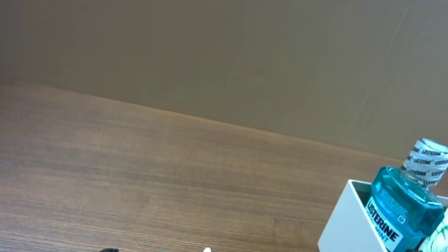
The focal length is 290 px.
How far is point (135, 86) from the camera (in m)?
0.565
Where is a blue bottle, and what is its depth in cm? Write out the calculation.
Pixel: (405, 208)
Edges: (380, 168), (439, 223)
Apparent size = sqrt((439 - 380)^2 + (223 - 168)^2) = 81 px
Physical size: about 7.0 cm
Distance = focal length * physical size / apparent size = 290 * 7.0 / 81 = 25.1 cm
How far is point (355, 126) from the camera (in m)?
0.624
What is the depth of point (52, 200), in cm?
32.0
